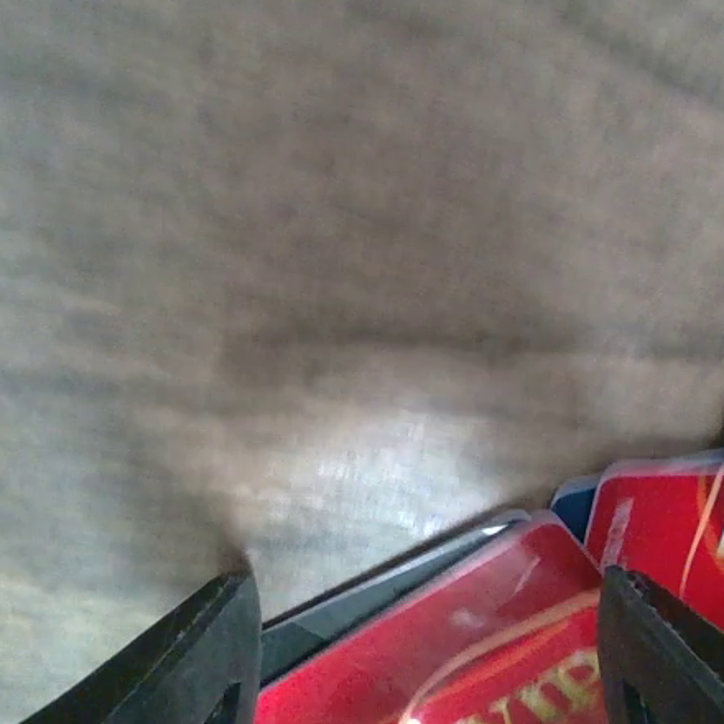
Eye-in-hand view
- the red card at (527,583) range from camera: 3.8 inches
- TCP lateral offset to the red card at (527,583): 0.6 inches to the right
